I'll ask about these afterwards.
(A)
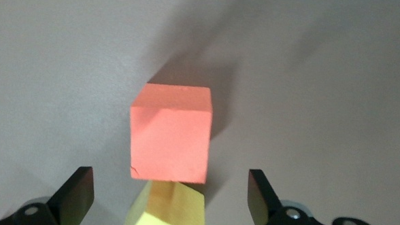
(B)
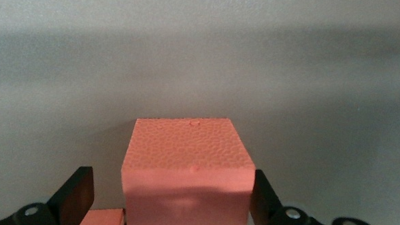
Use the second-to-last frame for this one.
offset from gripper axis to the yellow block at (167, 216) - left: 0.7cm / down: 5.9cm
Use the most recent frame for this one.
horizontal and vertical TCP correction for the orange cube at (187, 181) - right: 1.0cm / up: 2.3cm
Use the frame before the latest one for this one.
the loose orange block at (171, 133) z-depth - 19.5cm
